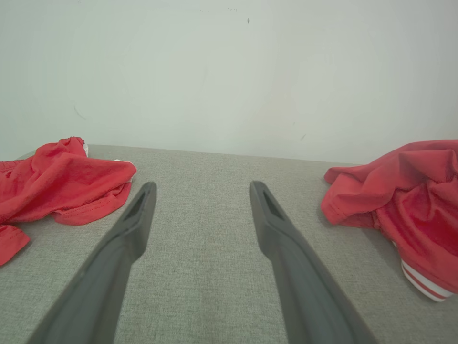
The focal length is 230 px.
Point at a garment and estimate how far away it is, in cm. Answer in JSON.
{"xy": [425, 194], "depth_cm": 22.9}
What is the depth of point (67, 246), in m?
0.234
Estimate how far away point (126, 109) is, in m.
0.588
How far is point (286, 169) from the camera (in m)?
0.404
